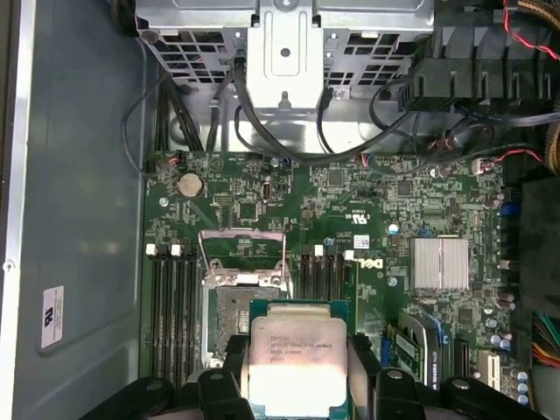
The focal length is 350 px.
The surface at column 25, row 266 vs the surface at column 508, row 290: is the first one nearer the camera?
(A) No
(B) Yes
B
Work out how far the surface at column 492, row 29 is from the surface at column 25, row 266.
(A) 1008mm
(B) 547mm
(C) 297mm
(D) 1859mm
C
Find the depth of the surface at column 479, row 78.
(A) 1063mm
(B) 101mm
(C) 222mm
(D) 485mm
C
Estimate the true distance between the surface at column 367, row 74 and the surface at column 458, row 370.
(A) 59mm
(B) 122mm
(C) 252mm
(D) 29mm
C
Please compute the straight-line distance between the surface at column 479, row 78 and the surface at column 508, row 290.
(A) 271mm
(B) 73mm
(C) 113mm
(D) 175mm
D
